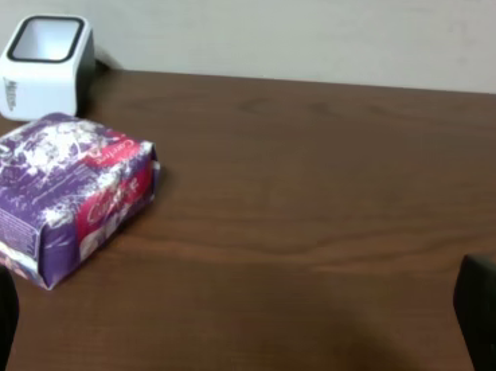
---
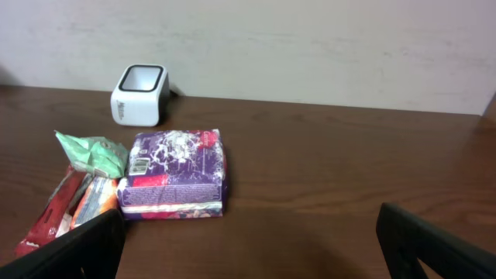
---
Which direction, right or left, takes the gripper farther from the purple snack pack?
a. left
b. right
b
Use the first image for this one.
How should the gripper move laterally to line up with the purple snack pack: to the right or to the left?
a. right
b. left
b
